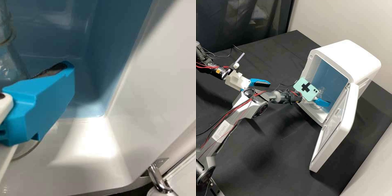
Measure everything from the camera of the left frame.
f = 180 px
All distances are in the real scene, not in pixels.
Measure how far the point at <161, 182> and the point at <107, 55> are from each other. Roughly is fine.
Estimated: 15 cm.
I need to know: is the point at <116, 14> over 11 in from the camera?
No
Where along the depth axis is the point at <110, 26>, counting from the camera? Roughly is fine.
Roughly 21 cm.
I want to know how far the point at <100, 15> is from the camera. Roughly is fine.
Roughly 24 cm.
